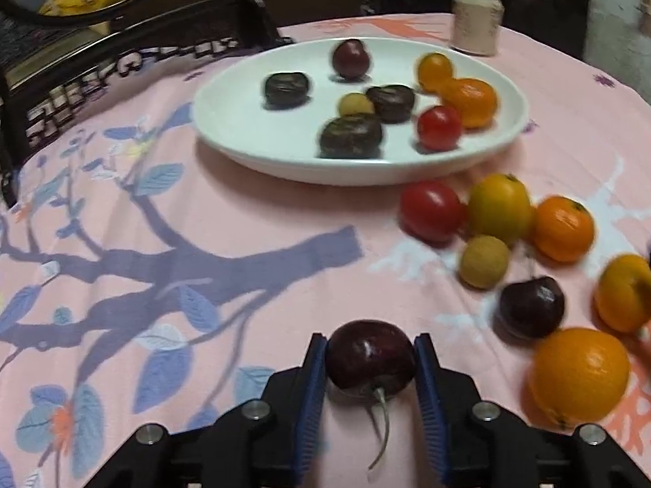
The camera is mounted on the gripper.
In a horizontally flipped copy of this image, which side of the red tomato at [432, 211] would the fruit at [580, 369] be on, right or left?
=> left
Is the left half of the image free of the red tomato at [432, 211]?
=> yes
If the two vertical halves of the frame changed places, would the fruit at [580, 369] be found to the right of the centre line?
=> no
